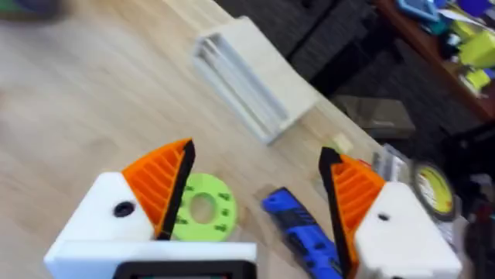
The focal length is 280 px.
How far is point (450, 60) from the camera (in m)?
1.186
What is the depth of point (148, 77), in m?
0.407
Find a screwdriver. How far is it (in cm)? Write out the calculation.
Position in the image: (304, 231)
Edges: (289, 247), (320, 227)
Span in the image = √((320 − 289)² + (247 − 227)²) = 37 px
Real span ≈ 5.0 cm
Depth = focal length × real span ÷ span in the image = 280 × 5.0 ÷ 37 = 37.8 cm
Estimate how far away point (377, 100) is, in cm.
203.4
